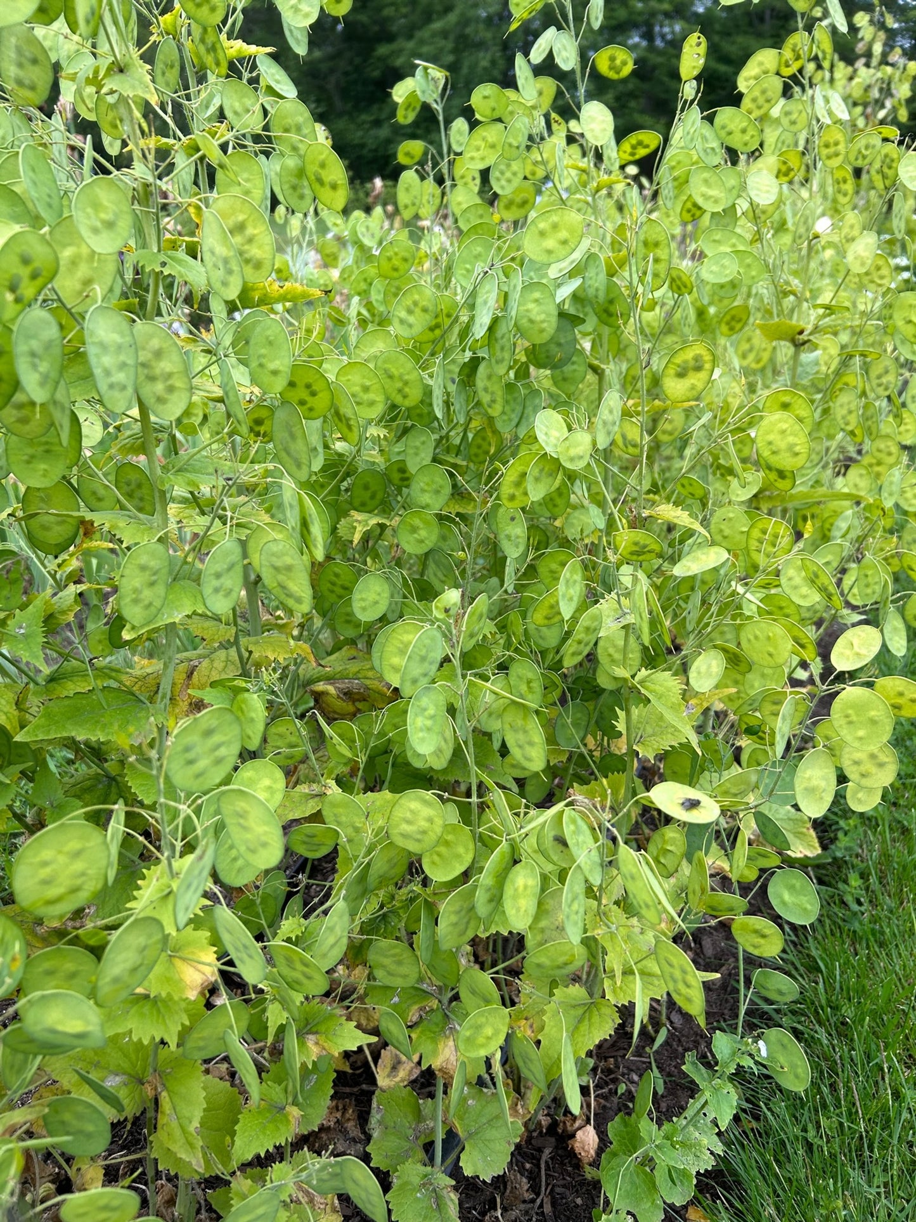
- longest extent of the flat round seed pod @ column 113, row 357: 1.7 inches
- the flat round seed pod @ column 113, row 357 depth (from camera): 20.1 inches
